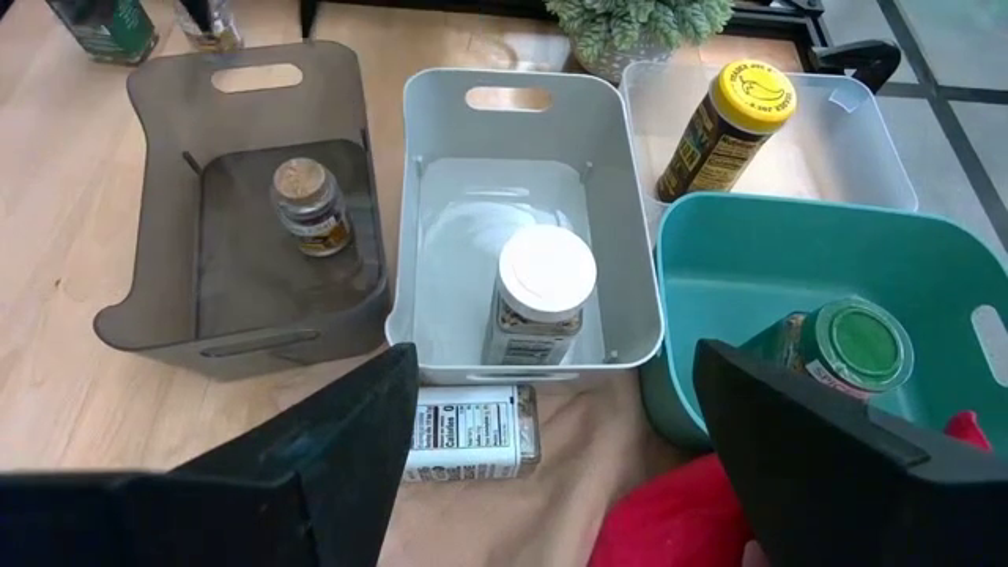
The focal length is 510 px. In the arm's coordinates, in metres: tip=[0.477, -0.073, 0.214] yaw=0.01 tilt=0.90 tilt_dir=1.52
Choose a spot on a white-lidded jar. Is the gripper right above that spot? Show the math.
White-lidded jar: pixel (545, 292)
Spot straight below the gripper: (493, 505)
Error right in the image ≈ 0.016 m
Error up in the image ≈ 0.074 m
Image right, in the arm's axes = (cos(yaw), sin(yaw)) = (cos(0.01), sin(0.01)) = (1.000, 0.010)
Image up, in the arm's axes = (-sin(yaw), cos(yaw)) = (-0.010, 1.000)
Move = error right * image right + error up * image up = 0.016 * (1.000, 0.010) + 0.074 * (-0.010, 1.000) = (0.015, 0.074) m
Target = tip + move = (0.477, -0.073) + (0.015, 0.074) = (0.492, 0.001) m
Distance to move = sqrt(0.015^2 + 0.074^2) = 0.076 m
Lined up (within 0.02 m)? 0.076 >= 0.02, so no
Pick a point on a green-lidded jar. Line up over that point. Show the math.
Green-lidded jar: pixel (852, 347)
Spot straight below the gripper: (493, 505)
Error right in the image ≈ 0.155 m
Error up in the image ≈ 0.052 m
Image right, in the arm's axes = (cos(yaw), sin(yaw)) = (cos(0.01), sin(0.01)) = (1.000, 0.010)
Image up, in the arm's axes = (-sin(yaw), cos(yaw)) = (-0.010, 1.000)
Move = error right * image right + error up * image up = 0.155 * (1.000, 0.010) + 0.052 * (-0.010, 1.000) = (0.154, 0.054) m
Target = tip + move = (0.477, -0.073) + (0.154, 0.054) = (0.631, -0.019) m
Distance to move = sqrt(0.154^2 + 0.054^2) = 0.163 m
Lined up before the move (within 0.02 m)? 0.163 >= 0.02, so no
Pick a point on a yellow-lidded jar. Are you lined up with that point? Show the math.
Yellow-lidded jar: pixel (728, 117)
Spot straight below the gripper: (493, 505)
Error right in the image ≈ 0.132 m
Error up in the image ≈ 0.200 m
Image right, in the arm's axes = (cos(yaw), sin(yaw)) = (cos(0.01), sin(0.01)) = (1.000, 0.010)
Image up, in the arm's axes = (-sin(yaw), cos(yaw)) = (-0.010, 1.000)
Move = error right * image right + error up * image up = 0.132 * (1.000, 0.010) + 0.200 * (-0.010, 1.000) = (0.130, 0.201) m
Target = tip + move = (0.477, -0.073) + (0.130, 0.201) = (0.607, 0.128) m
Distance to move = sqrt(0.130^2 + 0.201^2) = 0.239 m
Lined up (within 0.02 m)? 0.239 >= 0.02, so no
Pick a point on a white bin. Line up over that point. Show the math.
White bin: pixel (426, 188)
Spot straight below the gripper: (493, 505)
Error right in the image ≈ -0.053 m
Error up in the image ≈ 0.215 m
Image right, in the arm's axes = (cos(yaw), sin(yaw)) = (cos(0.01), sin(0.01)) = (1.000, 0.010)
Image up, in the arm's axes = (-sin(yaw), cos(yaw)) = (-0.010, 1.000)
Move = error right * image right + error up * image up = -0.053 * (1.000, 0.010) + 0.215 * (-0.010, 1.000) = (-0.055, 0.214) m
Target = tip + move = (0.477, -0.073) + (-0.055, 0.214) = (0.422, 0.141) m
Distance to move = sqrt((-0.055)^2 + 0.214^2) = 0.221 m
Lined up before the move (within 0.02 m)? 0.221 >= 0.02, so no
